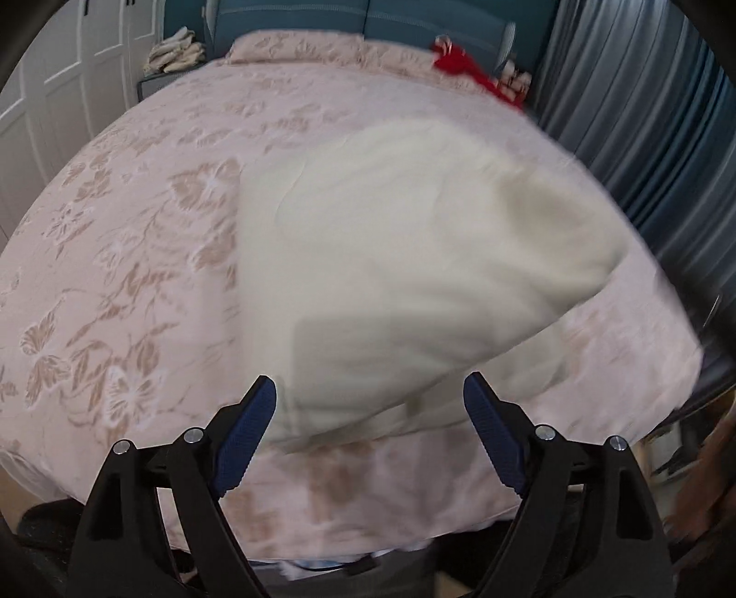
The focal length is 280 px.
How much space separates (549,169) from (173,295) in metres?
0.955

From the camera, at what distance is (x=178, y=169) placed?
343mm

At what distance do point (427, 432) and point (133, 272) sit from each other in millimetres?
331

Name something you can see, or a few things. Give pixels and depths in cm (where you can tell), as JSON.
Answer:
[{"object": "cream-white garment", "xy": [414, 257]}, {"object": "pink floral bedspread", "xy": [137, 229], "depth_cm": 26.2}]

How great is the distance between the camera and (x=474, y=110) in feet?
2.897

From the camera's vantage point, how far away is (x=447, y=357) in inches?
5.14

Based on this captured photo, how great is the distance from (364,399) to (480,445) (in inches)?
5.49

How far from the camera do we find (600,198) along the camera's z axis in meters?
0.700

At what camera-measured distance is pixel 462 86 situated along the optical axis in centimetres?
110.6

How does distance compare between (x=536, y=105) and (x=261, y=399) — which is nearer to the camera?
(x=261, y=399)

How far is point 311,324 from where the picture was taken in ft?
0.456

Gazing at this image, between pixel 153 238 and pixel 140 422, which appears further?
pixel 153 238

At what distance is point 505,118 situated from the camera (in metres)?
0.949

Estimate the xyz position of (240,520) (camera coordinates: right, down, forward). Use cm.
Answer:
(-8.9, 15.6, 13.7)

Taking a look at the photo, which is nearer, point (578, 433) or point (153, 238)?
point (578, 433)

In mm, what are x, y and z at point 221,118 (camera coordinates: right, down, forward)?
(-324, -396, 470)

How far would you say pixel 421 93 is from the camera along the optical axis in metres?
0.854

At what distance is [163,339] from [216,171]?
10.94 inches
